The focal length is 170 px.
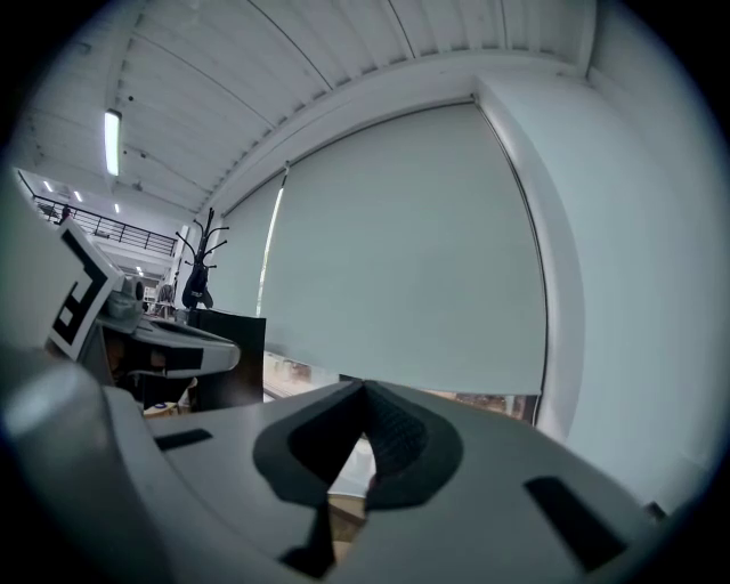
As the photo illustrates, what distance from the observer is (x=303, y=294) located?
0.995 m

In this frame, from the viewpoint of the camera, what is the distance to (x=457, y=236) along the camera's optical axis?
2.234 feet

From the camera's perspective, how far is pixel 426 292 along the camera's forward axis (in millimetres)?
703

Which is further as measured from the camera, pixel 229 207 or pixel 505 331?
pixel 229 207

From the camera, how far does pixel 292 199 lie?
126.2cm

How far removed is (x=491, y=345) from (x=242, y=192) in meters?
2.753

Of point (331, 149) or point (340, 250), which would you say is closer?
point (340, 250)

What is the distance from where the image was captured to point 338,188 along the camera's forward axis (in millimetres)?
1045

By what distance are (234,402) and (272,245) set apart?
110.2 cm

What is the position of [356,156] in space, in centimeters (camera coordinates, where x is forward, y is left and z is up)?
(104.2, 6.7, 97.5)

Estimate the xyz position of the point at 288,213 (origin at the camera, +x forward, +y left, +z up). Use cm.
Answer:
(124.1, 62.4, 63.6)

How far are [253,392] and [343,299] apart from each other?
678 mm

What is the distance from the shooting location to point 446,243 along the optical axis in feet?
2.292

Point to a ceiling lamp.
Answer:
(113,124)

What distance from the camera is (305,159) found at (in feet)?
4.384

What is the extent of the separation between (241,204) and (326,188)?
5.188 ft

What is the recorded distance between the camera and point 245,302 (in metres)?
1.287

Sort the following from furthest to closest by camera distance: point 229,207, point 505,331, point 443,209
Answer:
1. point 229,207
2. point 443,209
3. point 505,331
